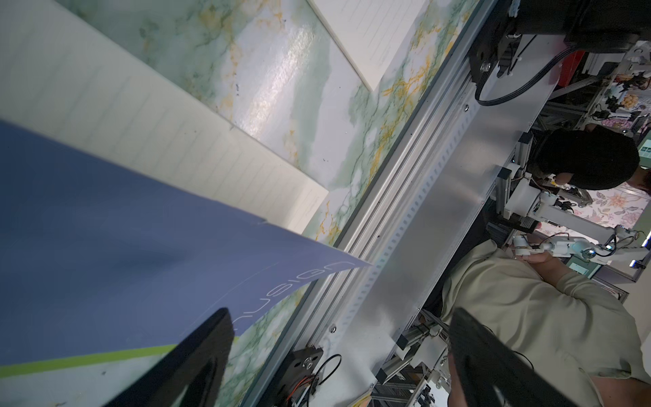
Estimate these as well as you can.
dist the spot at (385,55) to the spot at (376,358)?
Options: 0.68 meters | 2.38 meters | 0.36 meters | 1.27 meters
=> 0.68 meters
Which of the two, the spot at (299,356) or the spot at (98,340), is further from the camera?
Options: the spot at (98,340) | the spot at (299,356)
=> the spot at (299,356)
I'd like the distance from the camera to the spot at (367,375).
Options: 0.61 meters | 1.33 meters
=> 0.61 meters
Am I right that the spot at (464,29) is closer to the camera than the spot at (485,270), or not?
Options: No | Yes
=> Yes
